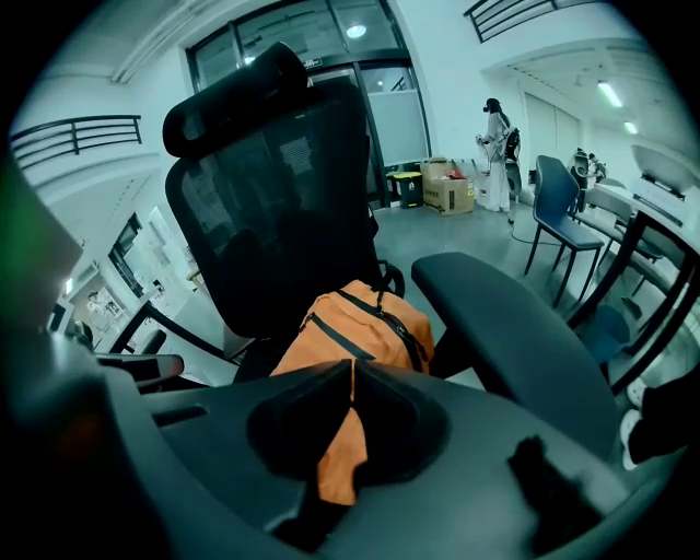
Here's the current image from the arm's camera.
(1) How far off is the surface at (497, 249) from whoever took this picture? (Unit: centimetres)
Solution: roughly 122.4 centimetres
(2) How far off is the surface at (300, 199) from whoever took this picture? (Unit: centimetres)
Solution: roughly 29.5 centimetres
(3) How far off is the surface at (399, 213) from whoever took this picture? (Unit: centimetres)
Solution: roughly 244.4 centimetres
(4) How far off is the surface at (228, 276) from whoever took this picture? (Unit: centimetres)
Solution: roughly 34.0 centimetres
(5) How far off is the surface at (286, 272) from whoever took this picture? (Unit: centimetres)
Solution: roughly 35.3 centimetres
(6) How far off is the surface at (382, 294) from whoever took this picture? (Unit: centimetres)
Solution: roughly 28.0 centimetres
